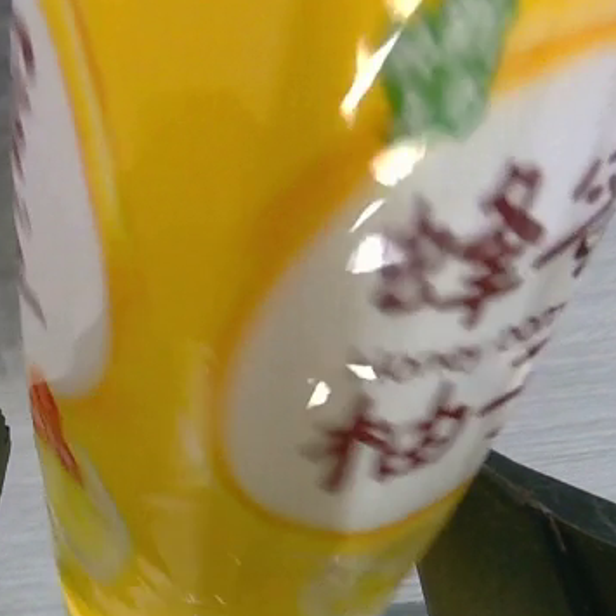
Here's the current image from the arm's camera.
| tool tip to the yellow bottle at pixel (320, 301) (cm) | 9 |
